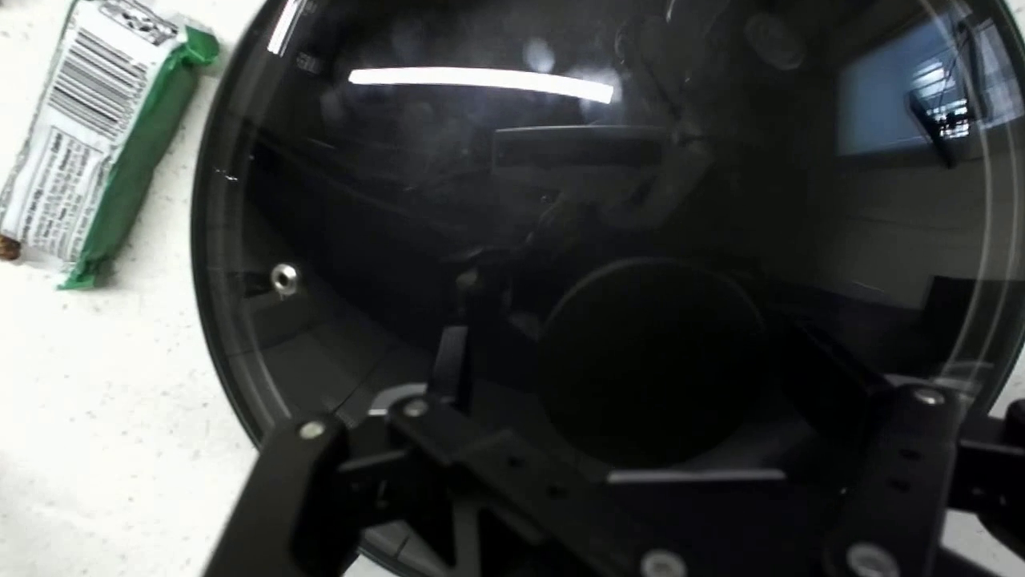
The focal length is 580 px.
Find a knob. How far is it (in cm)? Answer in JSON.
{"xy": [652, 360], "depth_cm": 14.7}
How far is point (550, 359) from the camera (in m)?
0.148
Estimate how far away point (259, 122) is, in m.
0.206
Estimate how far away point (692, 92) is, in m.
0.225
